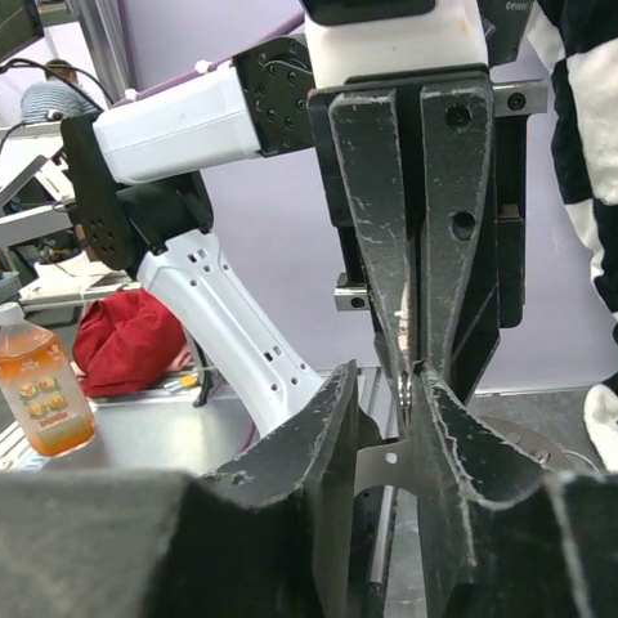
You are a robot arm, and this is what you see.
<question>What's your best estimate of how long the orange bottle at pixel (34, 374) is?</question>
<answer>20.1 cm</answer>
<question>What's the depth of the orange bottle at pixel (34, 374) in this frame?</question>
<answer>67.1 cm</answer>
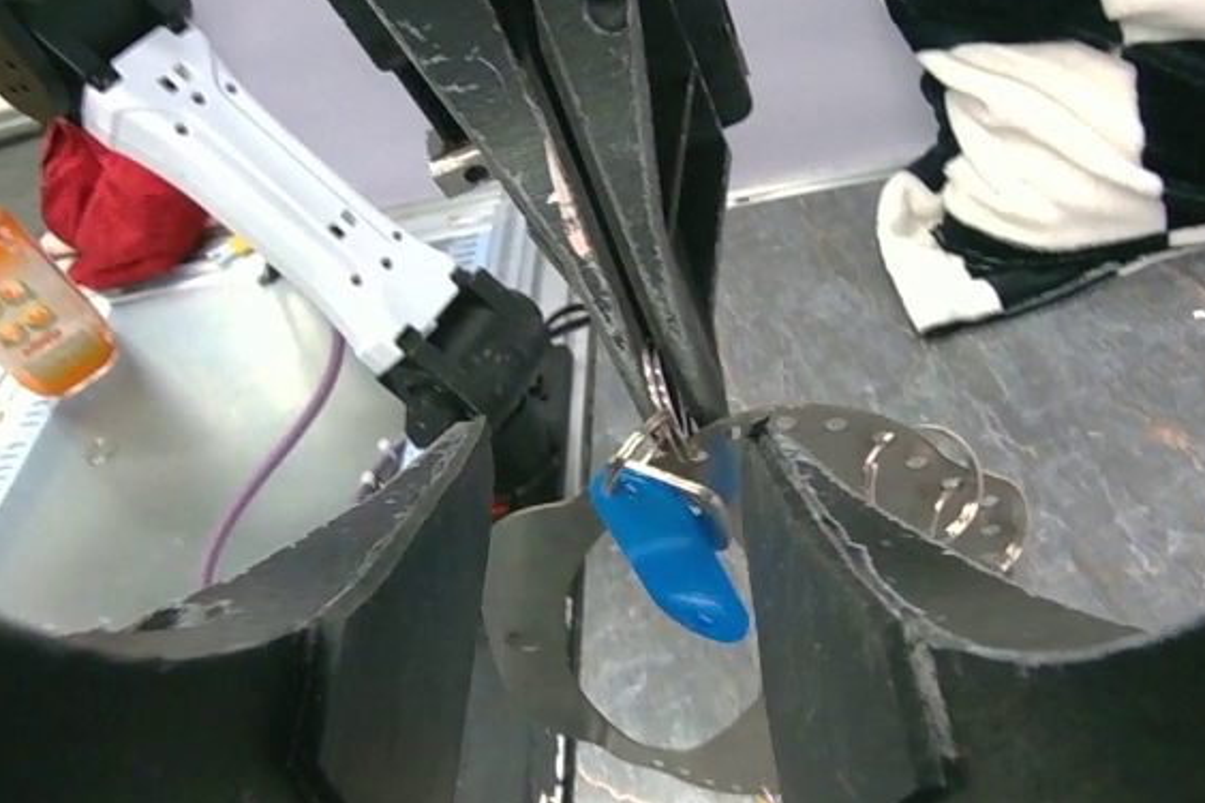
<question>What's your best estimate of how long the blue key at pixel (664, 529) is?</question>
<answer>4.0 cm</answer>
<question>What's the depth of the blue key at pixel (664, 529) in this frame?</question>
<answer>16.9 cm</answer>
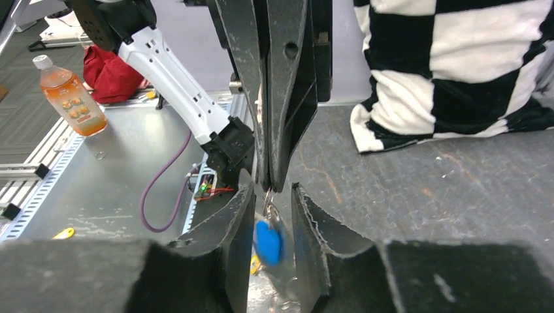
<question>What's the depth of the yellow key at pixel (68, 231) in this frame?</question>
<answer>54.6 cm</answer>
